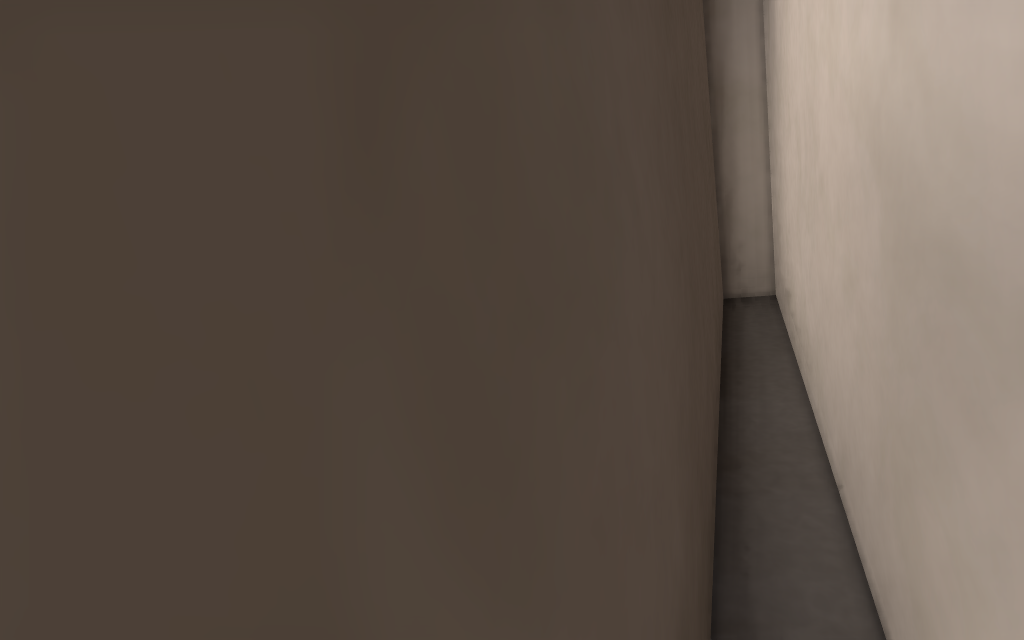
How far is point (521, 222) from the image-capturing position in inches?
9.18

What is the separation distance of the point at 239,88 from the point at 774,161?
3.04 m

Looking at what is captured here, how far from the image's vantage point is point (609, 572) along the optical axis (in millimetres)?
339

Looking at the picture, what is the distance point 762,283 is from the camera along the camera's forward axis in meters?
3.19

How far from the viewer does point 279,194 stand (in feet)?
0.36

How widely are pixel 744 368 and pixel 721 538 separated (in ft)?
3.64

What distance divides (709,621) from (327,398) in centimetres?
114.2

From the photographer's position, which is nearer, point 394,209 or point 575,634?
point 394,209

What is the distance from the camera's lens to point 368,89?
0.14m

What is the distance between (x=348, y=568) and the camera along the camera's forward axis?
0.12 metres

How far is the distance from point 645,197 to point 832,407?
1129 millimetres

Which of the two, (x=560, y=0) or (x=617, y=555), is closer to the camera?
(x=560, y=0)

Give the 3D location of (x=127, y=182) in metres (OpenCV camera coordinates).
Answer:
(-0.061, -0.022, 0.082)

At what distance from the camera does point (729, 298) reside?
3278mm

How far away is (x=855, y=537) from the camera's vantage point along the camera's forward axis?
1172mm

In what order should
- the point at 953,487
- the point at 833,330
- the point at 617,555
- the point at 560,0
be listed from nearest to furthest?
the point at 560,0 → the point at 617,555 → the point at 953,487 → the point at 833,330

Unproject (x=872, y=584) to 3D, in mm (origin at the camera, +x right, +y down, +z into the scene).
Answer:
(721, 529, 1031)

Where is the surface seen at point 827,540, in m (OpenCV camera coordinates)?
(0.734, 0.513, 1.199)

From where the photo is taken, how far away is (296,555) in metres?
0.11

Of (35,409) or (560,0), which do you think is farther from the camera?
(560,0)

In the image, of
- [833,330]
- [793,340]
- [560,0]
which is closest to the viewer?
[560,0]

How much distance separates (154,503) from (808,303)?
1.94m

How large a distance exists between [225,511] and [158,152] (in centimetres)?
6.4
